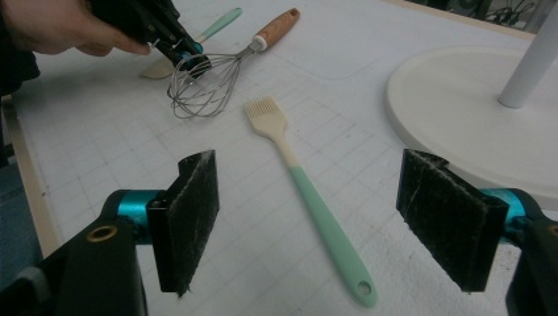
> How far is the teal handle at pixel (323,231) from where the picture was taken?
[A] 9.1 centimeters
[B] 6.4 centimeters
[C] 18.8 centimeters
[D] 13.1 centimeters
C
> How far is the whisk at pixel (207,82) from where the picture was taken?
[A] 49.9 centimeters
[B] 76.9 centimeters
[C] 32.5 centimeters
C
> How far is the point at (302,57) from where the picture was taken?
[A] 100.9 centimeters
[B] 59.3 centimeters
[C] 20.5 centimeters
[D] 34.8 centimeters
D
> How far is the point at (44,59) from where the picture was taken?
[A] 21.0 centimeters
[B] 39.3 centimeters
B
